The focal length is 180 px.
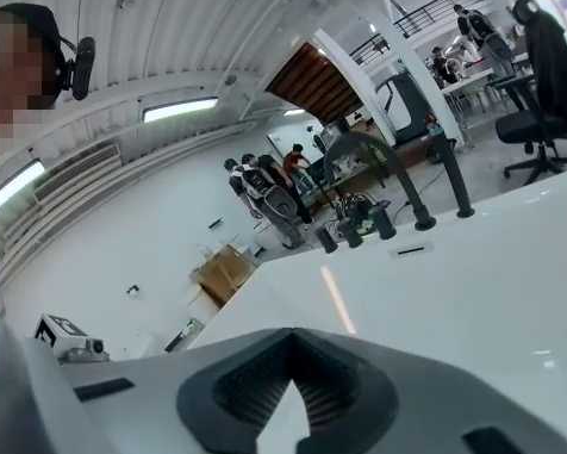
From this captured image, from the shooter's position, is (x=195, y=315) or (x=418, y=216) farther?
(x=195, y=315)

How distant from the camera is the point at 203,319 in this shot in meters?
1.95

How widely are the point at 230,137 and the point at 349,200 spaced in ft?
11.62

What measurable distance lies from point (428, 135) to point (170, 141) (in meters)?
4.22

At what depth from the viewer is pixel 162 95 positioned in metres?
1.88

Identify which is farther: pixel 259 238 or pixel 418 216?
pixel 259 238

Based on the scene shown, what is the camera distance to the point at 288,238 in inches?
98.29

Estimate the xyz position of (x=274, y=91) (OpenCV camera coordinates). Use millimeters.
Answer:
(-207, -2854, 3326)

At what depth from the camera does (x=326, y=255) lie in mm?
577

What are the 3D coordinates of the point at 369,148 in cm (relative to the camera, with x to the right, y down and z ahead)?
(132.7, -124.5, 253.0)

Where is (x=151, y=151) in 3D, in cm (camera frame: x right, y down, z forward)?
(-236.3, -138.2, 275.1)

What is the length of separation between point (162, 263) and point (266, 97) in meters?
3.79

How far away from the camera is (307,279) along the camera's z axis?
2.230ft

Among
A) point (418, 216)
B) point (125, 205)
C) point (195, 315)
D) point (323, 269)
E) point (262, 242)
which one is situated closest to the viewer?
point (418, 216)

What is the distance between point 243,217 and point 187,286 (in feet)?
5.55

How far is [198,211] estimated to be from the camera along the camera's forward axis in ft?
10.32

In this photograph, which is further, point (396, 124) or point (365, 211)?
point (396, 124)

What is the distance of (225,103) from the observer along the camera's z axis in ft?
9.43

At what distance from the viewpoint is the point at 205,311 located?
1.97 metres

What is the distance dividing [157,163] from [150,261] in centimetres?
169.7

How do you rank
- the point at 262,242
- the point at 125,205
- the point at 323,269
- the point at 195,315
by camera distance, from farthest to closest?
the point at 262,242 > the point at 125,205 > the point at 195,315 > the point at 323,269

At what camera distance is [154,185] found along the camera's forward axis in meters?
2.78

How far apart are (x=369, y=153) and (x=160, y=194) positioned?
139.73 inches
